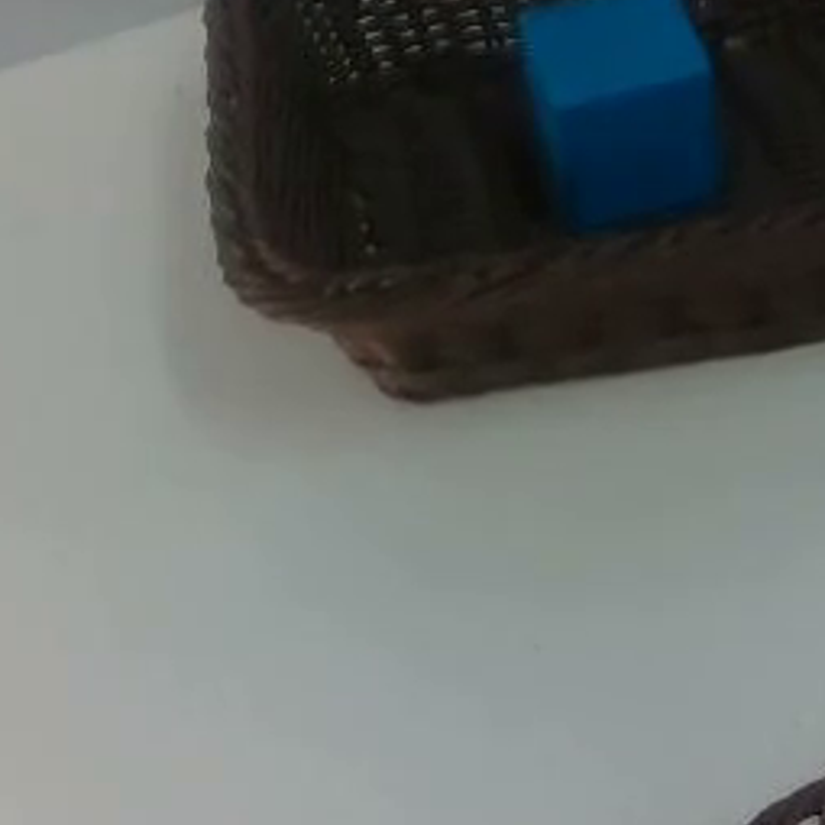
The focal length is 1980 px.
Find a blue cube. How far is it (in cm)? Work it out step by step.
Position in the image: (616, 56)
Endpoints: (539, 125), (709, 87)
Apparent size = √((709 − 539)² + (125 − 87)²) = 174 px
Real size ≈ 5.2 cm
Distance from the camera = focal length × real size / apparent size = 1980 × 5.2 / 174 = 59.2 cm
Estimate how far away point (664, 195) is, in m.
0.61
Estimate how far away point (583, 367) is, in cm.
59.2
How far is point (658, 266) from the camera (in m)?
0.54
